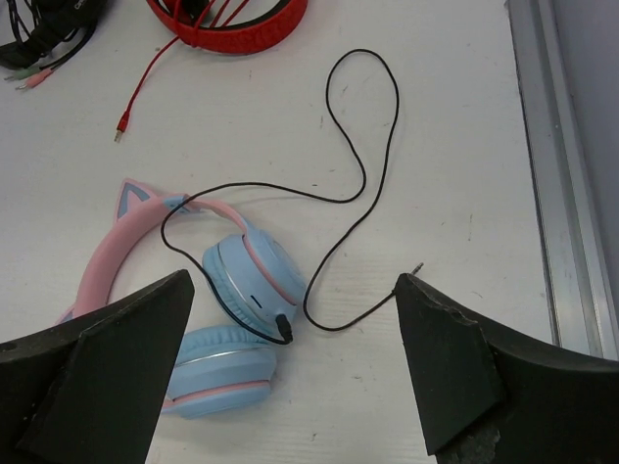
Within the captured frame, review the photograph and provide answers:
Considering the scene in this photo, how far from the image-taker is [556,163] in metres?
0.34

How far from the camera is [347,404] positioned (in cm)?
29.6

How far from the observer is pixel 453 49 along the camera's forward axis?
1.265ft

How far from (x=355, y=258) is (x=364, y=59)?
0.21 meters

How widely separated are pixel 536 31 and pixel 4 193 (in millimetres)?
594

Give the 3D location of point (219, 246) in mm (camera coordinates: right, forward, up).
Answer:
(-66, 282, -10)

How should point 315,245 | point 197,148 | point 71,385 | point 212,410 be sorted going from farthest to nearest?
point 197,148, point 315,245, point 212,410, point 71,385

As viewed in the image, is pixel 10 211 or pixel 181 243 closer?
pixel 181 243

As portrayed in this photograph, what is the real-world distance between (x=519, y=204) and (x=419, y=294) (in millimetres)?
253

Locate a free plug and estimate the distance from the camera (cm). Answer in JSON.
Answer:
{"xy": [416, 265], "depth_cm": 32.2}

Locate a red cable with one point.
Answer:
(143, 80)

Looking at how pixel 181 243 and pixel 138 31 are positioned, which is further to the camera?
pixel 138 31

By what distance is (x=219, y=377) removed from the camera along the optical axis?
248mm

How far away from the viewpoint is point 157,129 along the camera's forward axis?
41.4cm

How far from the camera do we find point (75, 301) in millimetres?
342

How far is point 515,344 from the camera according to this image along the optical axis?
0.260 ft

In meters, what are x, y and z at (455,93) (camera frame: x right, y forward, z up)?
(0.141, 0.369, 0.133)

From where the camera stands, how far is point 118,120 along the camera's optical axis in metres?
0.43

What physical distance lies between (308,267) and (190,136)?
193mm
